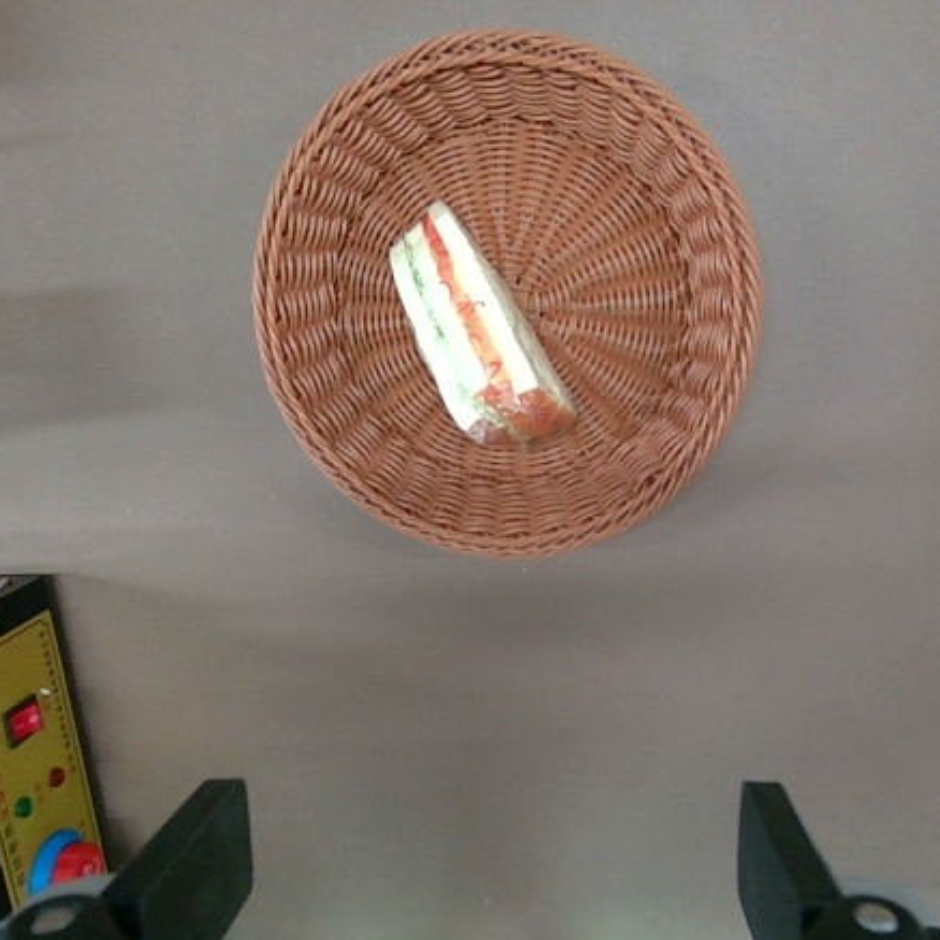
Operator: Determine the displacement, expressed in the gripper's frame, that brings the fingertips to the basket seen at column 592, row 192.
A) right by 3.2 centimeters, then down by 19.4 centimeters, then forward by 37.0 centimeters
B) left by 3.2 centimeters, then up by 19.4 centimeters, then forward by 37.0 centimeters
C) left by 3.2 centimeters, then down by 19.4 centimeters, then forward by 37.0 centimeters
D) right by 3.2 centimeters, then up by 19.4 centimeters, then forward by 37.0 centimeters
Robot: D) right by 3.2 centimeters, then up by 19.4 centimeters, then forward by 37.0 centimeters
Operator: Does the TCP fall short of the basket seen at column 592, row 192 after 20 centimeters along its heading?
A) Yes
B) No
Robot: A) Yes
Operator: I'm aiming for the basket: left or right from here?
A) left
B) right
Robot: B) right
